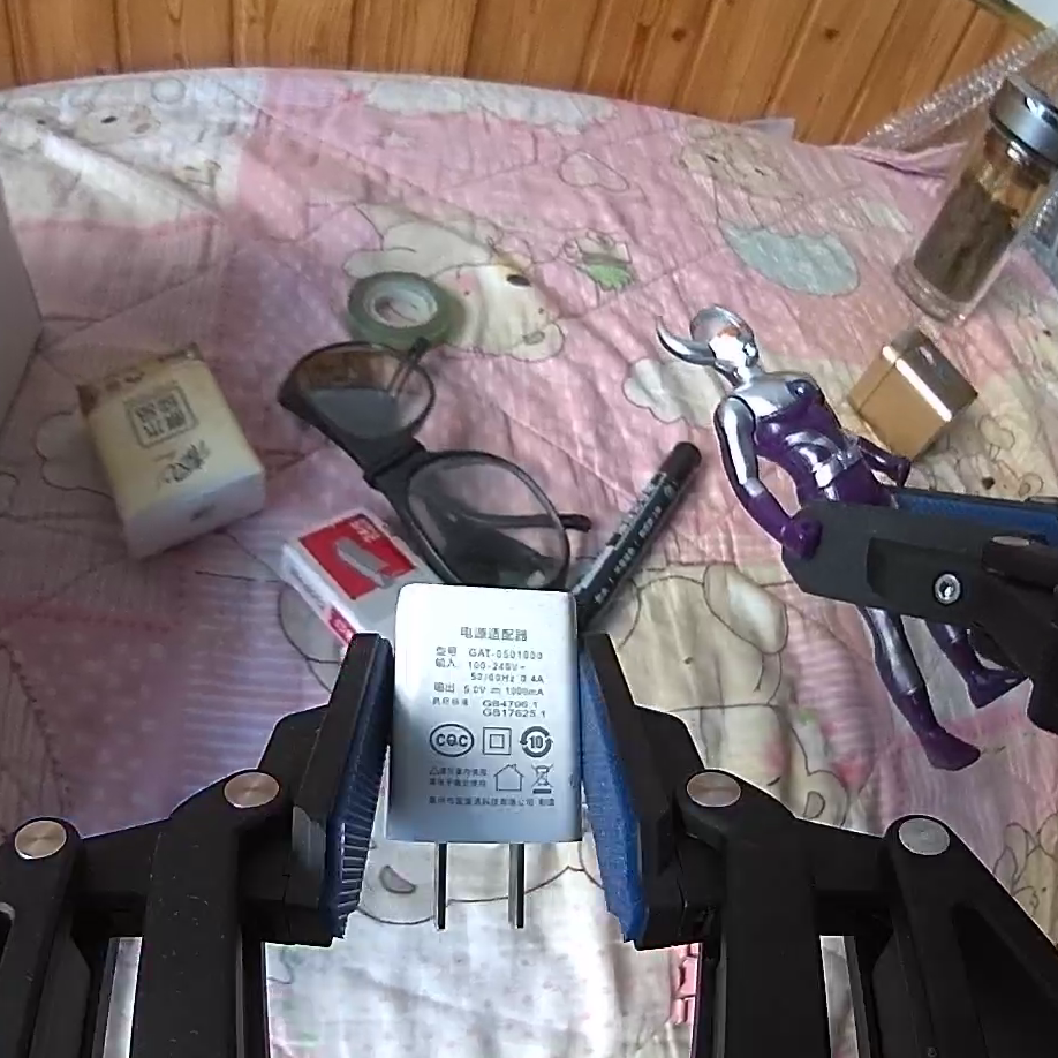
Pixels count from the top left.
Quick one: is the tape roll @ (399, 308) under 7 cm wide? Yes.
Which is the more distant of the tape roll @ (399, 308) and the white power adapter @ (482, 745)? The tape roll.
